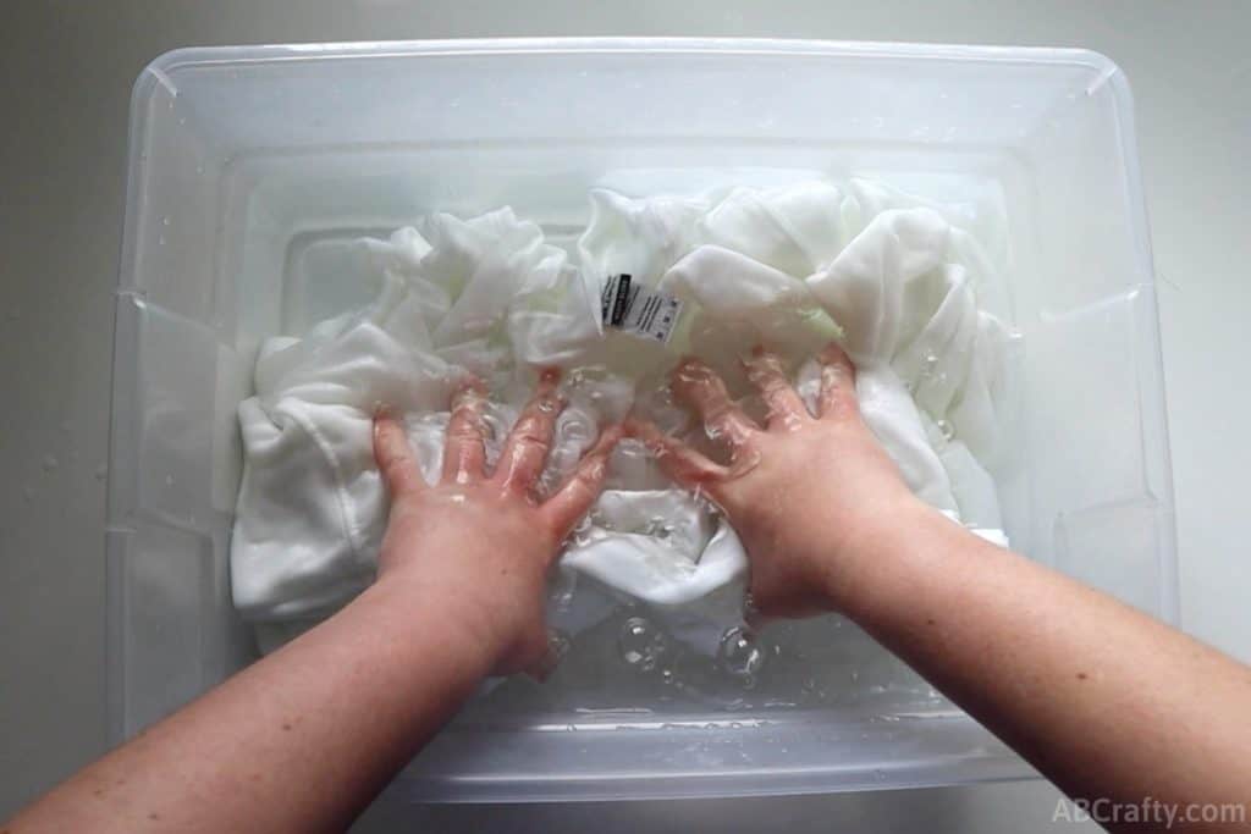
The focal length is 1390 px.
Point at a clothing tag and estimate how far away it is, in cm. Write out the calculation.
Position in the image: (638, 309)
Edge pixels: (601, 293), (676, 324)
Size in pixels = √((676 − 601)² + (324 − 293)²) = 81 px
Real size ≈ 4.5 cm
Distance = focal length × real size / size in pixels = 1390 × 4.5 / 81 = 77.2 cm
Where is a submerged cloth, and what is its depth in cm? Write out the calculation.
Position in the image: (612, 369)
Edge pixels: (249, 463), (987, 313)
Size in pixels = √((987 − 249)² + (463 − 313)²) = 753 px
Real size ≈ 42.1 cm
Distance = focal length × real size / size in pixels = 1390 × 42.1 / 753 = 77.7 cm
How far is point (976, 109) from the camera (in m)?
0.796
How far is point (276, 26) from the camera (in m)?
0.855
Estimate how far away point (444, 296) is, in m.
0.798
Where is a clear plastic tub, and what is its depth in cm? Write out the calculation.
Position in the image: (541, 159)
Edge pixels: (121, 331), (1157, 362)
Size in pixels = √((1157 − 121)² + (362 − 331)²) = 1036 px
Real size ≈ 57.4 cm
Distance = focal length × real size / size in pixels = 1390 × 57.4 / 1036 = 77.0 cm
